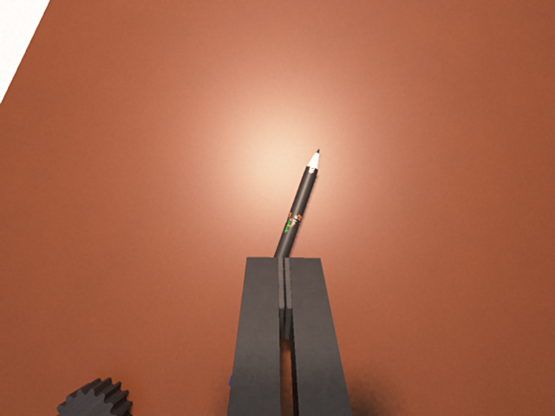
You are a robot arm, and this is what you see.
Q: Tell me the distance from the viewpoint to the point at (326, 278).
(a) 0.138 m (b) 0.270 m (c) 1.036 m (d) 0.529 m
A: a
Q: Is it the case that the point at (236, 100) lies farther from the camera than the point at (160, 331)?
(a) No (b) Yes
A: b
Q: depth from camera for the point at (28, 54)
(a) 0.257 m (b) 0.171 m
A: b
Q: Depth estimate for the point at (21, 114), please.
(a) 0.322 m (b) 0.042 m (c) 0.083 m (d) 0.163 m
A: d
